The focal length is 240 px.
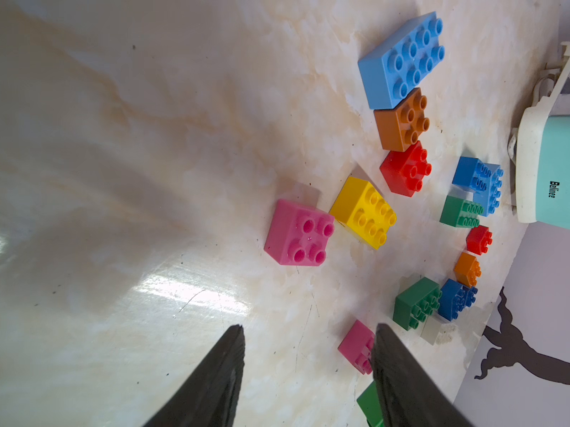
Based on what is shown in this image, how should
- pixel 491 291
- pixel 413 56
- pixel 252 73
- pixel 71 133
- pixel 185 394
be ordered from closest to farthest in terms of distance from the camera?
pixel 185 394 → pixel 71 133 → pixel 252 73 → pixel 413 56 → pixel 491 291

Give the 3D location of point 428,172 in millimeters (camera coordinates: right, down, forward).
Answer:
(118, -32, 185)

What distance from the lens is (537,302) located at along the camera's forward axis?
57.8 cm

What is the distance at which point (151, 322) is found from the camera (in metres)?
0.121

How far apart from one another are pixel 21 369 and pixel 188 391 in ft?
0.264

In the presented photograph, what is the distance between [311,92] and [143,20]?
79 mm

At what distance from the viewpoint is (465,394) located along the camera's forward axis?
2.066 feet

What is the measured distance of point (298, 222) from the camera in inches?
4.98

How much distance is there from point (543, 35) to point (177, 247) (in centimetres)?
55.4

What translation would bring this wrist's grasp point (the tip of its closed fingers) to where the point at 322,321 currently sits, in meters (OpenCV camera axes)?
(0.022, 0.034, 0.098)

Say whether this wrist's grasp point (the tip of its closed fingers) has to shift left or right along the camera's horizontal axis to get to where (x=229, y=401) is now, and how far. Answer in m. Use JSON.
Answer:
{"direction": "left", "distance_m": 0.027}

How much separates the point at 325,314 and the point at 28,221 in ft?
0.576

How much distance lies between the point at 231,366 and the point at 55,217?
0.079 meters

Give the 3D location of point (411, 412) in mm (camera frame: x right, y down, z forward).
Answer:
(34, 50, 63)

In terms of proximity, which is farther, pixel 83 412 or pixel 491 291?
pixel 491 291

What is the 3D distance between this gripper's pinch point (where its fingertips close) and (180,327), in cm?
7.0

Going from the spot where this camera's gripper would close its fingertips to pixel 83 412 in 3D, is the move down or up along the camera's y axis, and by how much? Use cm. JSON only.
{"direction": "down", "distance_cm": 3.4}

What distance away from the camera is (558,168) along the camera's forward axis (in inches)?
12.88

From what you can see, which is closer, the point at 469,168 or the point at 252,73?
the point at 252,73

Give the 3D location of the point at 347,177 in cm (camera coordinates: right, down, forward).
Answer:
(4.5, -2.4, 16.6)

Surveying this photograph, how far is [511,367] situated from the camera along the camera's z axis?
0.581 m

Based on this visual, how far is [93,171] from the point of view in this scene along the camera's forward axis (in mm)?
94

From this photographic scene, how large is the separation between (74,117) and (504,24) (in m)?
0.391

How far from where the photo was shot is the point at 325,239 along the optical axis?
143mm

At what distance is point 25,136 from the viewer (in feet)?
0.271

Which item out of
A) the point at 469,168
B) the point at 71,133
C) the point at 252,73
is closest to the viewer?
the point at 71,133

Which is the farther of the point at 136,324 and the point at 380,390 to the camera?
the point at 136,324
